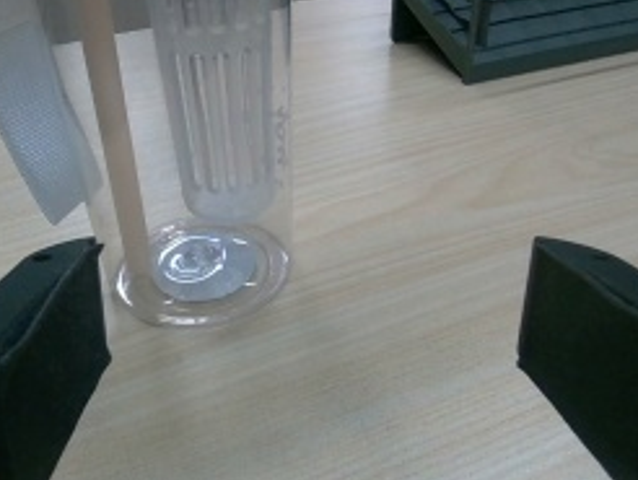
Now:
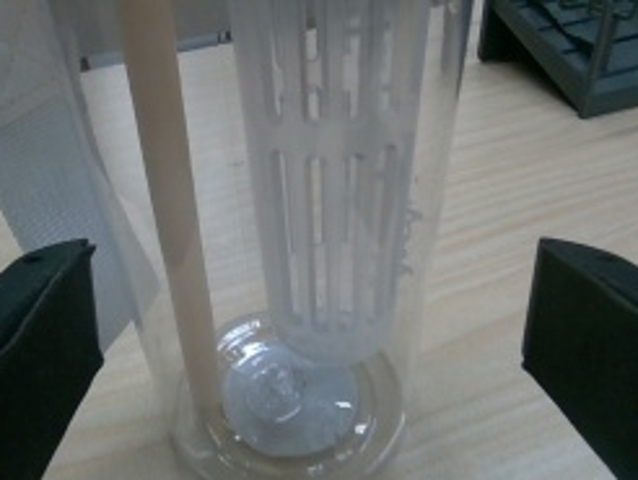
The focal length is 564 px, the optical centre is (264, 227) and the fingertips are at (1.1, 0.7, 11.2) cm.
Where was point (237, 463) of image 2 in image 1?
[161, 306]
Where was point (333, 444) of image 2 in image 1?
[232, 292]
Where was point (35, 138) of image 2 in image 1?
[11, 50]
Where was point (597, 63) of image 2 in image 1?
[473, 37]
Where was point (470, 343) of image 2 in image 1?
[345, 233]
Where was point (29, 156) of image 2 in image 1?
[8, 64]
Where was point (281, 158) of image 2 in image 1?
[176, 58]
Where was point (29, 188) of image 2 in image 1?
[7, 87]
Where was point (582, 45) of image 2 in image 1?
[466, 24]
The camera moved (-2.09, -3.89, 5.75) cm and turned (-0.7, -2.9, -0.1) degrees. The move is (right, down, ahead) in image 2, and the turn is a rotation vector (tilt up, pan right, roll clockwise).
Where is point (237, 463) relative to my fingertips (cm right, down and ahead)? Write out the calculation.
Same point in image 1: (161, 306)
Lens distortion: small
With the camera's turn undone = (161, 306) rotated by (0.7, 2.9, 0.1) degrees = (190, 298)
Parallax in y = 298 - 463 = -165 px
Pixels from centre = 298 - 227 = 71 px
Depth = (focal length * move down - pixels from centre * move ahead) / parallax = (564 * (-3.89) - 71 * 5.75) / (-165) = (-2193.96 - 408.25) / (-165) = -2602.21 / (-165) = 15.8 cm
Right of the camera = (x - centre x) * depth / focal length = (237 - 264) * 15.8 / 564 = -0.8 cm
Down from the camera = (y - centre y) * depth / focal length = (463 - 227) * 15.8 / 564 = 6.6 cm
Offset = (right, down, depth) - fingertips = (-0.8, 6.6, 15.8) - (1.1, 0.7, 11.2) = (-1.9, 5.9, 4.6) cm
Is that point where the fingertips would close? no
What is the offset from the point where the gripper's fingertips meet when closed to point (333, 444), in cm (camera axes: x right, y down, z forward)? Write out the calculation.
Same point in image 1: (232, 292)
Lens distortion: small
With the camera's turn undone = (232, 292) rotated by (0.7, 2.9, 0.1) degrees = (260, 285)
Parallax in y = 285 - 444 = -159 px
Pixels from centre = 285 - 227 = 58 px
Depth = (focal length * move down - pixels from centre * move ahead) / parallax = (564 * (-3.89) - 58 * 5.75) / (-159) = (-2193.96 - 333.5) / (-159) = -2527.46 / (-159) = 15.9 cm
Right of the camera = (x - centre x) * depth / focal length = (333 - 264) * 15.9 / 564 = 1.9 cm
Down from the camera = (y - centre y) * depth / focal length = (444 - 227) * 15.9 / 564 = 6.1 cm
Offset = (right, down, depth) - fingertips = (1.9, 6.1, 15.9) - (1.1, 0.7, 11.2) = (0.8, 5.4, 4.7) cm
Is that point where the fingertips would close? no
